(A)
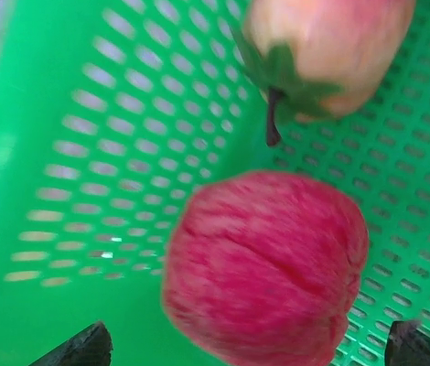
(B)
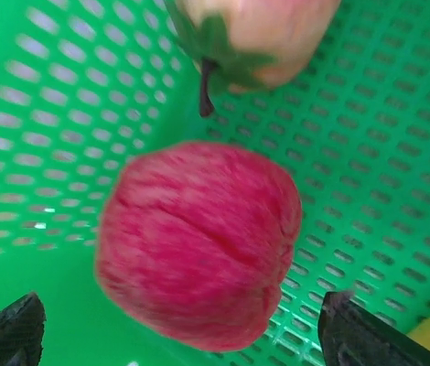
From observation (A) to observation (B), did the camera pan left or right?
right
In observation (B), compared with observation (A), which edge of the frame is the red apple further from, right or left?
right
